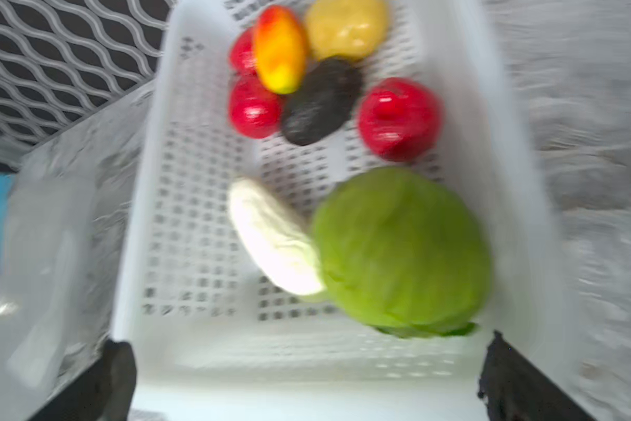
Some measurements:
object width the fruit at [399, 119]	57 millimetres
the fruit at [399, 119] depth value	239 millimetres
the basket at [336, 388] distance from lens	152 millimetres
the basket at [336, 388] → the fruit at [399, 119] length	155 millimetres
